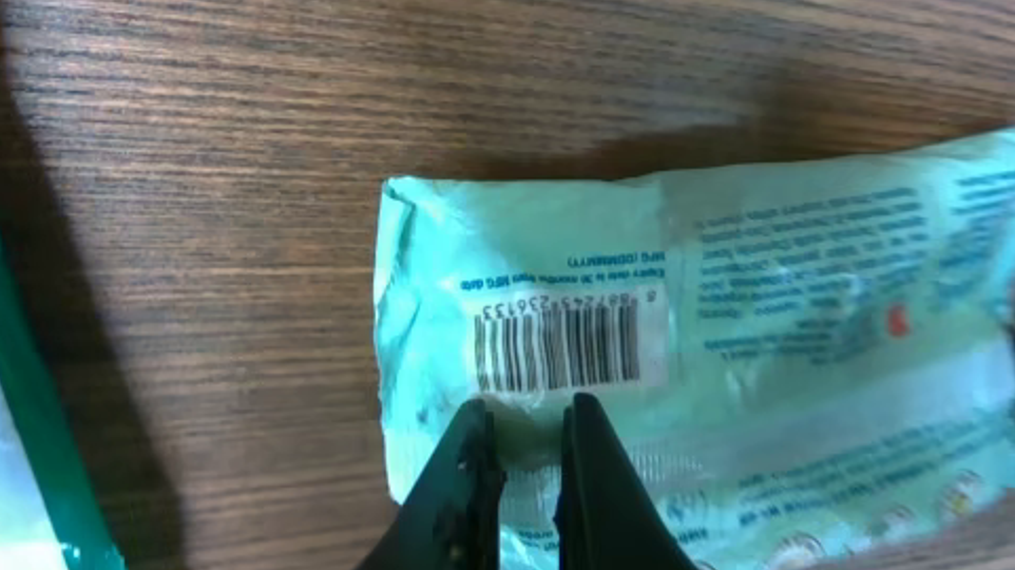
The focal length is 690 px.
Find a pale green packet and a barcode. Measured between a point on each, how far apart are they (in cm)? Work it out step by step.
Pale green packet: pixel (771, 298), depth ≈ 10.1 cm
Barcode: pixel (564, 347), depth ≈ 9.4 cm
Offset in the image plane ≈ 3.1 cm
Depth offset = 10.1 - 9.4 = 0.7 cm
Straight-line distance = √(offset in the image plane² + depth offset²) = √(3.1² + 0.7²) = 3.2 cm
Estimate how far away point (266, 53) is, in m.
0.094
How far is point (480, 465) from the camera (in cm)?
7.9
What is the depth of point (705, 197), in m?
0.099
